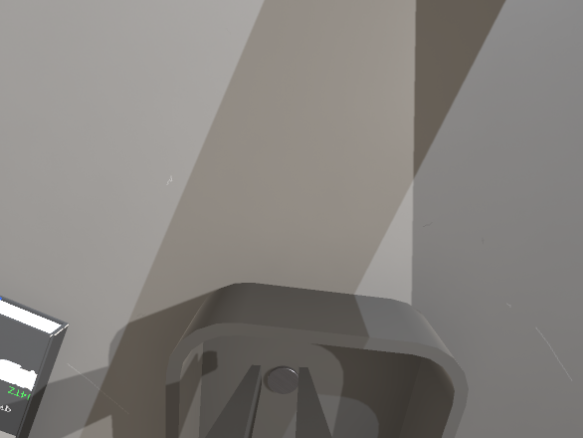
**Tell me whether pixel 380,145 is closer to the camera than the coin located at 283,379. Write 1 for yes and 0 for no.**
1

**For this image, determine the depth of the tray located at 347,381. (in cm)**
Close to 16.3 centimeters.

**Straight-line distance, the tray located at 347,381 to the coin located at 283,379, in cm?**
My estimate is 3.7 centimeters.

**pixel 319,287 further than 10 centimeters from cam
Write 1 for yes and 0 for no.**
1

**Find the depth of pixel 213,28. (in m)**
That's 0.123 meters.

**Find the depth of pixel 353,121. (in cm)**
The depth is 13.0 centimeters.

